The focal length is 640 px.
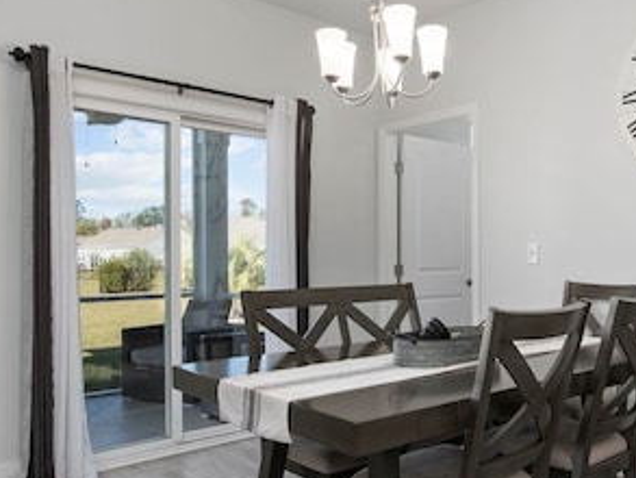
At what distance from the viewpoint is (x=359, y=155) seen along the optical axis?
178 inches

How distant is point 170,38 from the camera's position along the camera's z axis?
375 centimetres

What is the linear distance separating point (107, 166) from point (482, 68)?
225 cm

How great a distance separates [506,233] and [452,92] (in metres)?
1.00

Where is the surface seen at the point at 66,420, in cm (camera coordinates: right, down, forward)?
(-117, 86, 317)

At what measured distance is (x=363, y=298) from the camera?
9.49 feet

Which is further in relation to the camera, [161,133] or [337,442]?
[161,133]

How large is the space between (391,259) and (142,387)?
186cm

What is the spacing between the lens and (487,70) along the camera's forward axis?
3.88 metres

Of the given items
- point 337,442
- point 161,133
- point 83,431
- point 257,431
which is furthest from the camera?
point 161,133

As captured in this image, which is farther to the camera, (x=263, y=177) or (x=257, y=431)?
(x=263, y=177)

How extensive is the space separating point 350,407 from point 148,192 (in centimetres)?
244

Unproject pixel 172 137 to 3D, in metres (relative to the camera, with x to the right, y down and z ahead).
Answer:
(-0.80, -0.56, 3.76)

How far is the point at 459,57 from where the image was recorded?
4.06 metres

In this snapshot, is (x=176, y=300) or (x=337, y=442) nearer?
(x=337, y=442)

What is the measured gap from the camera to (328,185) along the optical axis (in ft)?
14.3

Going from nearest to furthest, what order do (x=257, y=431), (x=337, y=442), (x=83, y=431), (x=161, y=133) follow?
(x=337, y=442) < (x=257, y=431) < (x=83, y=431) < (x=161, y=133)

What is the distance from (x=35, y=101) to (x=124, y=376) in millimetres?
1527

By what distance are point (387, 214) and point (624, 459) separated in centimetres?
262

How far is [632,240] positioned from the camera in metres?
3.12

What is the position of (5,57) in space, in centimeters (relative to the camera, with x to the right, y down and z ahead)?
(-146, -85, 327)

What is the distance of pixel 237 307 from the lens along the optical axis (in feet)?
13.0

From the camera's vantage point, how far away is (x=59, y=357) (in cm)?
319
